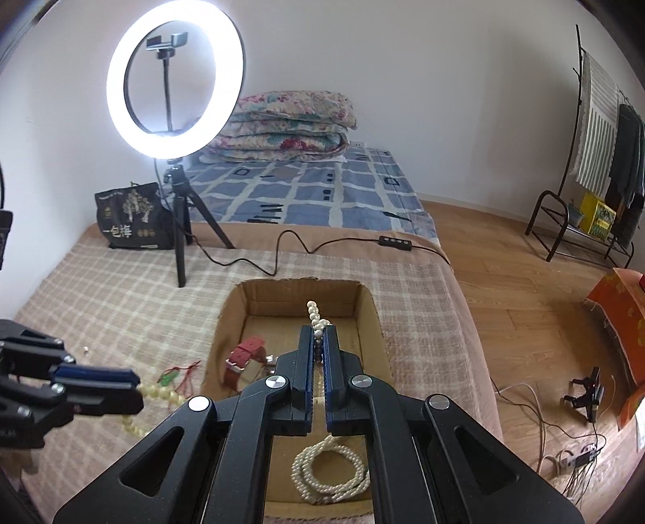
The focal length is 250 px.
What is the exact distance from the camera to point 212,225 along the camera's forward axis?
1.391 feet

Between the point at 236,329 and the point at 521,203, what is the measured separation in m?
2.009

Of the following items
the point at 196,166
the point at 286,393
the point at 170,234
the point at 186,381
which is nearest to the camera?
the point at 286,393

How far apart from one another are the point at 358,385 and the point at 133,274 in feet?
1.627

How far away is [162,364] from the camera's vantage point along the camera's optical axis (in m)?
0.255

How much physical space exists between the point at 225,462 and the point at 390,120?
1.564 meters

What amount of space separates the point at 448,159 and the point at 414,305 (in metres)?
1.383

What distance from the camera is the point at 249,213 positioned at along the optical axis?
24.36 inches

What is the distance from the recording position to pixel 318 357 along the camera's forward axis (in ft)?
0.351

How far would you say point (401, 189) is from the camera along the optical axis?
818mm

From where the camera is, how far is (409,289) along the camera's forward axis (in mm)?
386

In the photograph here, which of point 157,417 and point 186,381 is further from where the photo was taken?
point 186,381

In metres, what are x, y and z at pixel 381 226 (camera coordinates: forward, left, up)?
(0.578, -0.139, 0.084)

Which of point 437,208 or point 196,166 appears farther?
point 437,208

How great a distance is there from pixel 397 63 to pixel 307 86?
54.5cm

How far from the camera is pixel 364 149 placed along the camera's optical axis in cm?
130.4

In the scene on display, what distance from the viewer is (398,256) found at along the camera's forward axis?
18.01 inches

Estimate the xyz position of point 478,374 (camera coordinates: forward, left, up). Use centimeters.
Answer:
(26.2, -21.2, -14.9)

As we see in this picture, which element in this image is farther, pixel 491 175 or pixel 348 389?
pixel 491 175

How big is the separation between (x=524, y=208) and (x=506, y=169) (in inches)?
14.79

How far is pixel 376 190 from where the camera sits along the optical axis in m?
0.789

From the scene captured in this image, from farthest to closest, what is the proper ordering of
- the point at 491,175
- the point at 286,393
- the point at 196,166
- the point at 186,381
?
the point at 491,175
the point at 196,166
the point at 186,381
the point at 286,393

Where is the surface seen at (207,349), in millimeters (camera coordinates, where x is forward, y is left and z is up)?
(284, 149, -112)
